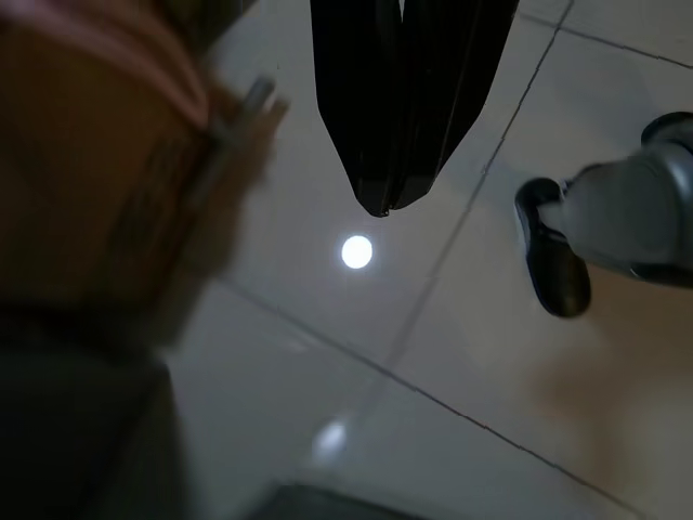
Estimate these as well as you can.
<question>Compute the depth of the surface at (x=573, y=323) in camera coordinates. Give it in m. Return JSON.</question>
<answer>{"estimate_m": 0.598}</answer>
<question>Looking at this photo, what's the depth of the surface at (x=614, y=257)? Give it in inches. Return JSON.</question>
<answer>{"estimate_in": 12.1}</answer>
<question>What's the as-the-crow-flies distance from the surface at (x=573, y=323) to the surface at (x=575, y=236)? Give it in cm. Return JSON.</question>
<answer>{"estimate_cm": 28.8}</answer>
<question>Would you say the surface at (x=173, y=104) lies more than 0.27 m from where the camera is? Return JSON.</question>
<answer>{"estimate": true}</answer>
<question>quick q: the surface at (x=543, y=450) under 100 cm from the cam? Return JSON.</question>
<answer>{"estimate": true}</answer>
